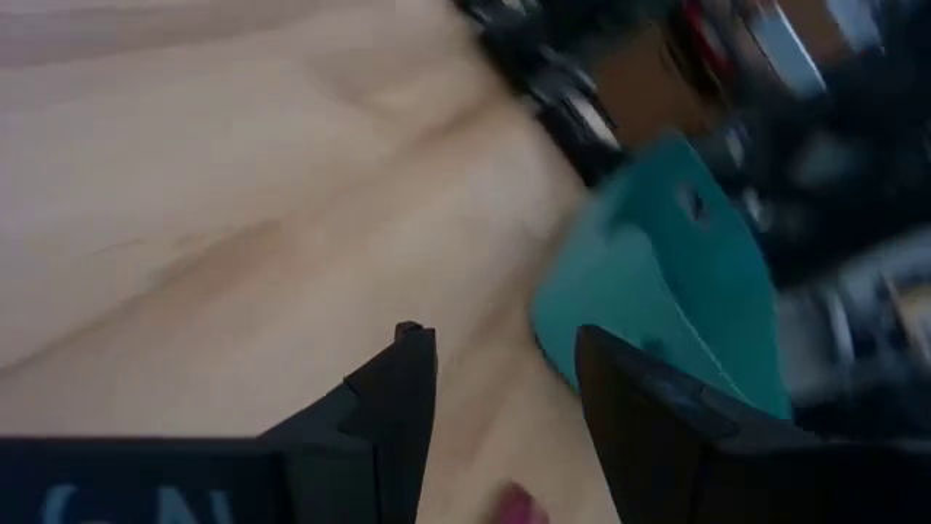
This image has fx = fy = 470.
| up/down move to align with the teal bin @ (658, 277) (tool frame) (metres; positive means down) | 0.050 |
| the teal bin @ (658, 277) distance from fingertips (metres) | 0.210 |
